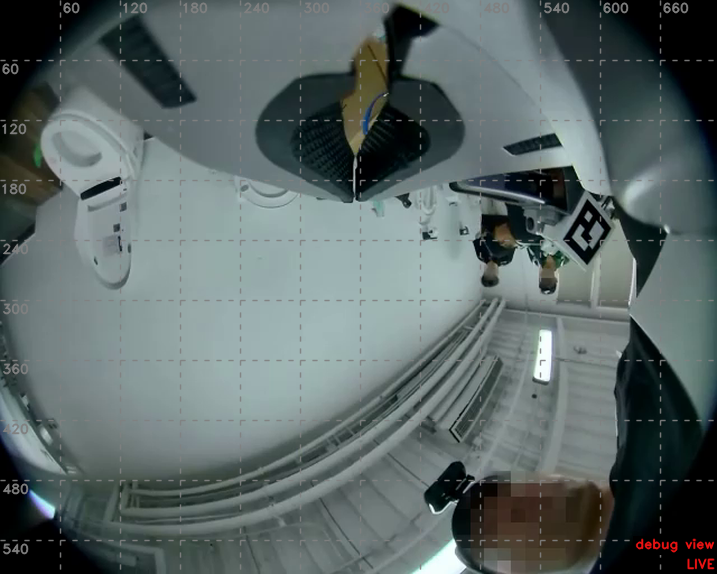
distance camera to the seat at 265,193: 2.6 feet.
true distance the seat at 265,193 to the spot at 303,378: 4.3 feet.
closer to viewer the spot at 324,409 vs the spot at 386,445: The spot at 386,445.
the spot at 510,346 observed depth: 7.8 feet.
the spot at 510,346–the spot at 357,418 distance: 9.4 feet.
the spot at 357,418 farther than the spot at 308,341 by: 0.9 feet.
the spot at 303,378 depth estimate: 4.0 feet.
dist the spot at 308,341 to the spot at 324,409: 2.4 feet.
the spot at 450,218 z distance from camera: 8.2 feet.
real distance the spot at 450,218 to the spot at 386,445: 10.3 feet.
